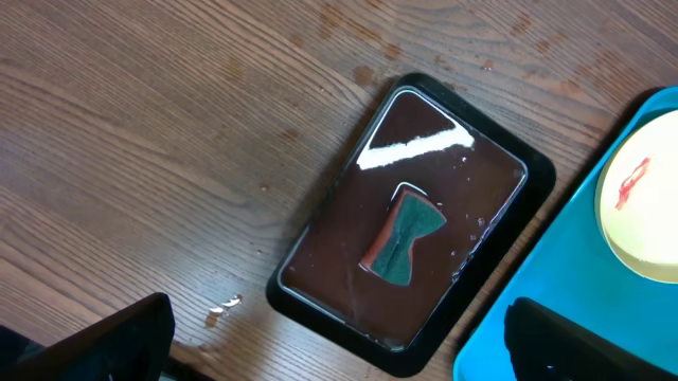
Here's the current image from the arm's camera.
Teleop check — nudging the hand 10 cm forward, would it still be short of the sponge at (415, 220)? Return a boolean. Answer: True
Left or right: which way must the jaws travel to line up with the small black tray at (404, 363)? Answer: Right.
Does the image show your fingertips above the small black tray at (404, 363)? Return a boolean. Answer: True.
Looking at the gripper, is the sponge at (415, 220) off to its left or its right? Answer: Right.
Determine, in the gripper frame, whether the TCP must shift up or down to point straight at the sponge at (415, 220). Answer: Down.
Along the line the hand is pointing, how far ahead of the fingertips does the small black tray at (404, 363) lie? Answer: 18.7 cm.
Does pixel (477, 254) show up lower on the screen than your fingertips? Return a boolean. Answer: False.
